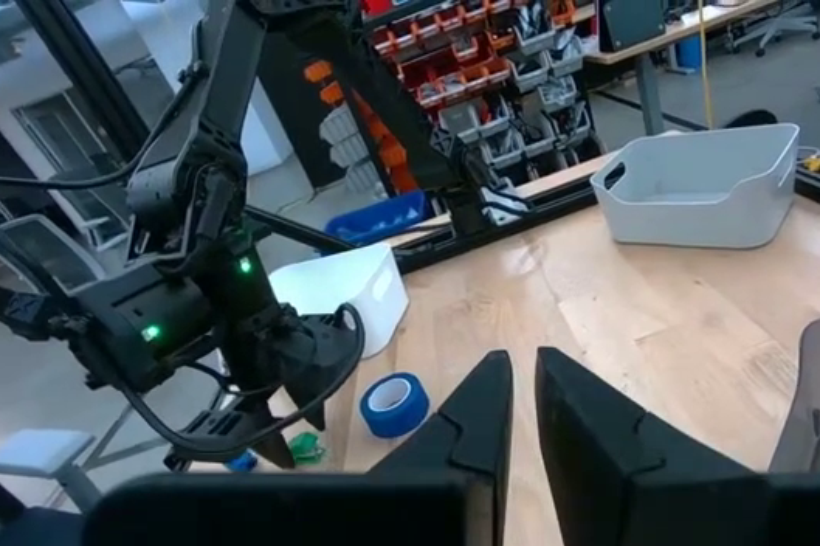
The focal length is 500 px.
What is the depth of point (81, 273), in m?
3.013
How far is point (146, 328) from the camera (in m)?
0.322
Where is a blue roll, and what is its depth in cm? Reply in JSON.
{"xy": [396, 397], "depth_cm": 47.1}
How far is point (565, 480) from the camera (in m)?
0.082
